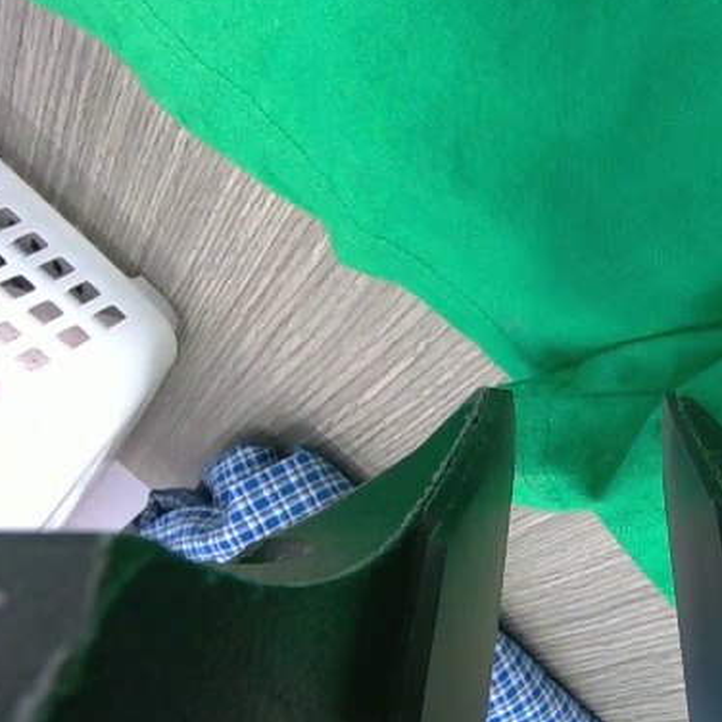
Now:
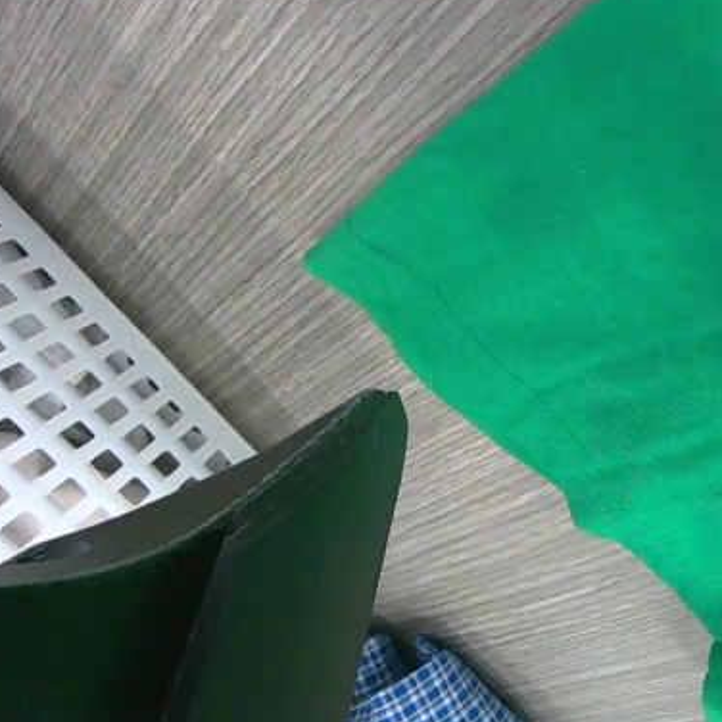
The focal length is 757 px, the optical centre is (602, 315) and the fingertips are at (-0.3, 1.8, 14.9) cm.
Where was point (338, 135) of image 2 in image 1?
out of view
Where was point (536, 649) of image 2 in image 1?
[393, 446]
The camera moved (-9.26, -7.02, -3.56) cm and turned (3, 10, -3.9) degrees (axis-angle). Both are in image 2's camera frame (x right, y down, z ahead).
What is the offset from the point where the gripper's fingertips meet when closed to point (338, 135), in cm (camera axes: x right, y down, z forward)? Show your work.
In image 1: out of view, so can't triangulate
Estimated depth: about 18.8 cm
Right of the camera = (x - centre x) * depth / focal length = (338 - 602) * 18.8 / 757 = -6.6 cm
Down from the camera = (y - centre y) * depth / focal length = (135 - 315) * 18.8 / 757 = -4.5 cm
Offset = (right, down, depth) - fingertips = (-6.6, -4.5, 18.8) - (-0.3, 1.8, 14.9) = (-6.3, -6.3, 3.9) cm
Would the fingertips close on that exact spot? no
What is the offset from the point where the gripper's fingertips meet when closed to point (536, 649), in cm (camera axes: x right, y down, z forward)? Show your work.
In image 1: (393, 446)
Lens distortion: small
With the camera's turn undone = (393, 446) rotated by (-3, -10, 3.9) degrees = (228, 477)
Shift in x = 228 - 536 = -308 px
Pixels from centre = 228 - 602 = -374 px
Depth = (focal length * move right - pixels from centre * move ahead) / shift = (757 * (-9.26) - (-374) * (-3.56)) / (-308) = (-7009.82 - 1331.44) / (-308) = -8341.26 / (-308) = 27.1 cm
Right of the camera = (x - centre x) * depth / focal length = (536 - 602) * 27.1 / 757 = -2.4 cm
Down from the camera = (y - centre y) * depth / focal length = (649 - 315) * 27.1 / 757 = 12.0 cm
Offset = (right, down, depth) - fingertips = (-2.4, 12.0, 27.1) - (-0.3, 1.8, 14.9) = (-2.1, 10.2, 12.2) cm
Would the fingertips close on that exact spot? no
